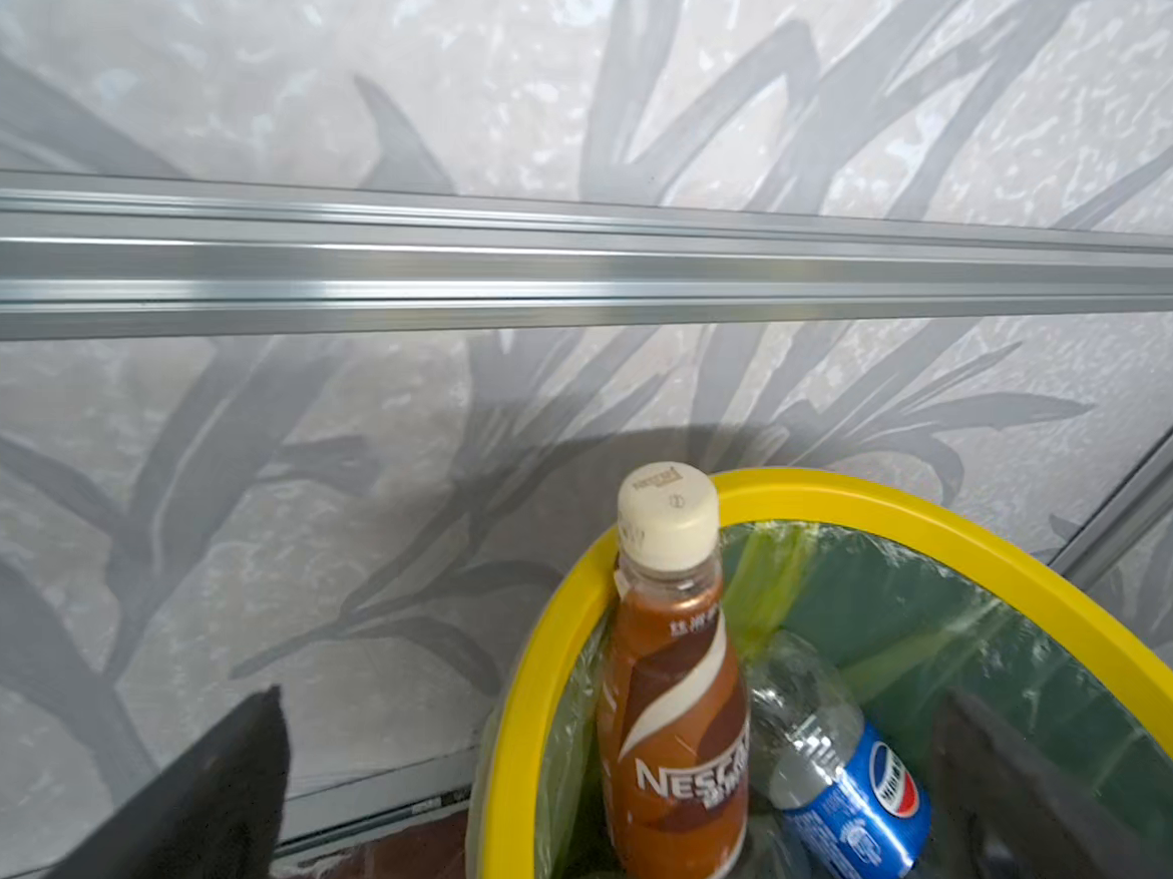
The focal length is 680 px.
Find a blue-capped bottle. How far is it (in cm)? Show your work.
Position in the image: (827, 772)
Opposite edges: (797, 837), (902, 760)
Apparent size = √((902 − 797)² + (837 − 760)²) = 130 px
True size ≈ 5.6 cm
Depth = focal length × true size / apparent size = 680 × 5.6 / 130 = 29.3 cm
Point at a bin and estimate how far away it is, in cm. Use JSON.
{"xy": [974, 601], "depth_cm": 29.6}
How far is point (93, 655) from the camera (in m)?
0.308
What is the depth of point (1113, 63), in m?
0.310
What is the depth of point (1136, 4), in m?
0.294
